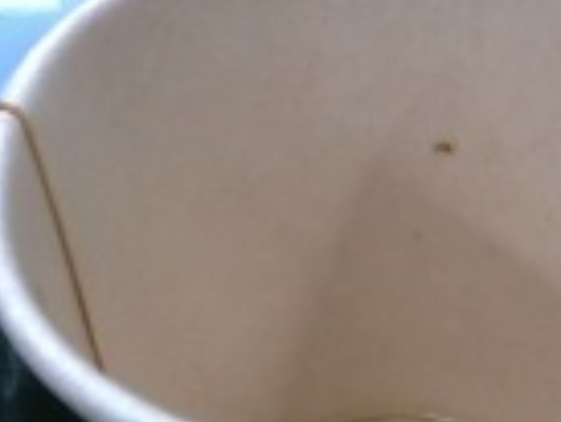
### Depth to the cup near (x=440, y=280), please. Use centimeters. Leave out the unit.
14.0

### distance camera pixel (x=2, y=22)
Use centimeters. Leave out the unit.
19.4

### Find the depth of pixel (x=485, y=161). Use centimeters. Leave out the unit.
12.1

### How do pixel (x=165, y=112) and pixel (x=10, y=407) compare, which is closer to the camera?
pixel (x=10, y=407)

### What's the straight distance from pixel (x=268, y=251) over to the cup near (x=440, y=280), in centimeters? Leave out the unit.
3.0

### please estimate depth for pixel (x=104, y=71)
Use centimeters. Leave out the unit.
8.8

